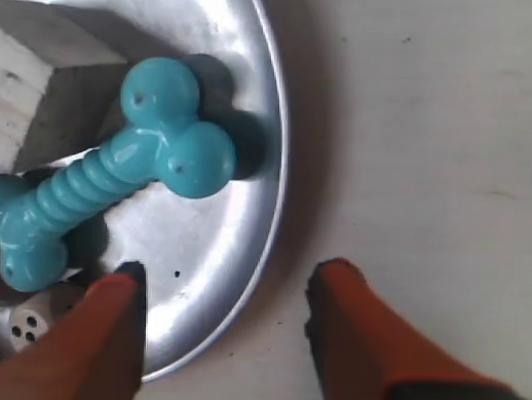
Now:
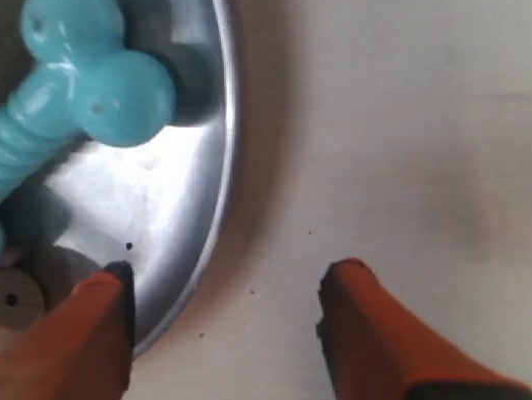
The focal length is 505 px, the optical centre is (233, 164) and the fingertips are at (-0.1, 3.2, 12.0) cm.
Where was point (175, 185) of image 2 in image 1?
[225, 227]
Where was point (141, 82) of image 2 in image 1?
[212, 148]
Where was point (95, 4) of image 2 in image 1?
[181, 84]
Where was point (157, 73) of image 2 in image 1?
[224, 139]
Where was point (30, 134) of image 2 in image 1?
[115, 179]
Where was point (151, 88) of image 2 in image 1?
[219, 153]
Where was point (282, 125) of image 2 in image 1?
[322, 176]
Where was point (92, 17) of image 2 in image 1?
[178, 94]
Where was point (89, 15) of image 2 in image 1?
[176, 92]
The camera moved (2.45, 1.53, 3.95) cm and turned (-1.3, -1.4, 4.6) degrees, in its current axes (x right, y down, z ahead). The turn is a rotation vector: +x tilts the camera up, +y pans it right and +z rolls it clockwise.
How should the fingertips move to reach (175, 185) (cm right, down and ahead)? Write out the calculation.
Match in image 1: (225, 227)
Lens distortion: small
Without the rotation = (225, 227) rotated by (1.3, 1.4, -4.6) degrees = (242, 215)
Disparity in x = 242 − 175 = 67 px
Pixels from centre = 242 − 233 = 9 px
Depth = (focal length × move right − pixels from centre × move ahead) ÷ disparity = (505 × 2.45 − 9 × 3.95) ÷ 67 = (1237.25 − 35.55) ÷ 67 = 1201.7 ÷ 67 = 17.9 cm
Right of the camera = (x − centre x) × depth ÷ focal length = (175 − 233) × 17.9 ÷ 505 = -2.1 cm
Down from the camera = (y − centre y) × depth ÷ focal length = (185 − 164) × 17.9 ÷ 505 = 0.7 cm
From the fingertips = (right, down, depth) − fingertips = (-2.1, 0.7, 17.9) − (-0.1, 3.2, 12.0) = (-2.0, -2.5, 5.9) cm
Would closing now pinch that exact spot? no
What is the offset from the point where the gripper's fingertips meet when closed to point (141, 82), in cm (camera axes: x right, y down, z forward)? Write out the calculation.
Match in image 1: (212, 148)
Lens distortion: small
Without the rotation = (212, 148) rotated by (1.3, 1.4, -4.6) degrees = (223, 138)
Disparity in x = 223 − 141 = 82 px
Pixels from centre = 223 − 233 = -10 px
Depth = (focal length × move right − pixels from centre × move ahead) ÷ disparity = (505 × 2.45 − (-10) × 3.95) ÷ 82 = (1237.25 − (-39.5)) ÷ 82 = 1276.75 ÷ 82 = 15.6 cm
Right of the camera = (x − centre x) × depth ÷ focal length = (141 − 233) × 15.6 ÷ 505 = -2.8 cm
Down from the camera = (y − centre y) × depth ÷ focal length = (82 − 164) × 15.6 ÷ 505 = -2.5 cm
From the fingertips = (right, down, depth) − fingertips = (-2.8, -2.5, 15.6) − (-0.1, 3.2, 12.0) = (-2.7, -5.7, 3.6) cm
Would closing now pinch that exact spot? no
